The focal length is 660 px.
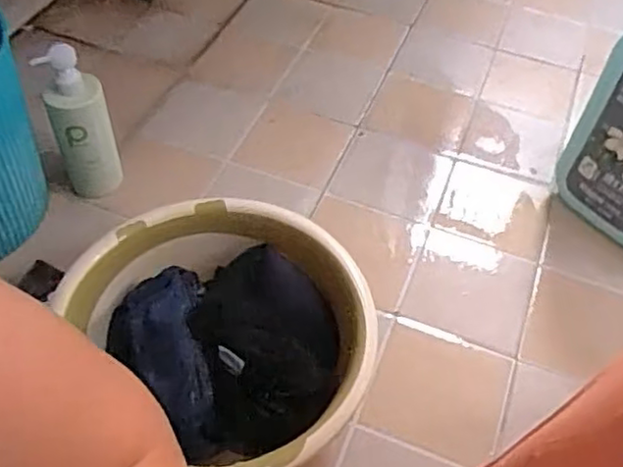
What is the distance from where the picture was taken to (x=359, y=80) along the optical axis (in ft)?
3.512

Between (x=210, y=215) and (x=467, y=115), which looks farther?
(x=467, y=115)

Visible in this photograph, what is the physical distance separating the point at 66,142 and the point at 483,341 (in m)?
0.565

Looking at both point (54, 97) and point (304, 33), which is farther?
point (304, 33)

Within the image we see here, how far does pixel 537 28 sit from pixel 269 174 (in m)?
0.646

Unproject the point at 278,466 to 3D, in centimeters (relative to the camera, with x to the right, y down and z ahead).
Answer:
(-2.9, 19.9, 56.8)

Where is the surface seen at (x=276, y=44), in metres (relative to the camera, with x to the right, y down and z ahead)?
(-0.060, -0.323, 1.136)

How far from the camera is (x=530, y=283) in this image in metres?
0.862

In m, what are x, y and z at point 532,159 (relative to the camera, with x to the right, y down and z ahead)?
(0.334, -0.112, 1.006)

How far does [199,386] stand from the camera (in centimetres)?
64.1

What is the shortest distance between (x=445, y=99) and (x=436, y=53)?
0.118m

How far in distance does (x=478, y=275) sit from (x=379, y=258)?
131 mm

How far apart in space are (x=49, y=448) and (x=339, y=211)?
674 millimetres

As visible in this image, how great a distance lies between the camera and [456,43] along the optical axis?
1.175 meters

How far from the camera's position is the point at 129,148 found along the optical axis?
0.964 meters

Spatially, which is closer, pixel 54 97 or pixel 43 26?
pixel 54 97

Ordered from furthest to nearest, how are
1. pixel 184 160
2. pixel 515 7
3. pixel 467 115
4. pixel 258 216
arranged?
pixel 515 7 → pixel 467 115 → pixel 184 160 → pixel 258 216

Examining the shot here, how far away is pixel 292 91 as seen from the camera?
41.09 inches

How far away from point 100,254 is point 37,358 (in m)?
0.443

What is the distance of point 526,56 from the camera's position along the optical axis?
118.3cm

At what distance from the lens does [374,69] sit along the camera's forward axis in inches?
43.31

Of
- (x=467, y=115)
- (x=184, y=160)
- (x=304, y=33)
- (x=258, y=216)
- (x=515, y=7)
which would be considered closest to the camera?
(x=258, y=216)

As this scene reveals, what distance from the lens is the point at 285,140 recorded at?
96.8 cm
